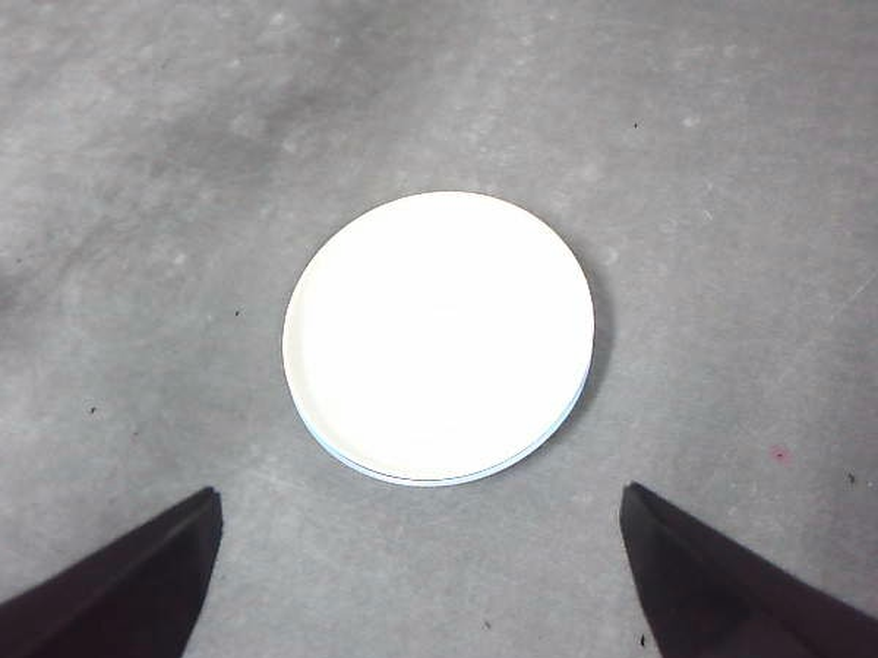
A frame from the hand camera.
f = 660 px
The axial distance from the jaws to the white plate at x=441, y=325 is 33.1 cm.
In the left-right direction, the white plate at x=441, y=325 is displaced from the claw by 1.4 cm right.
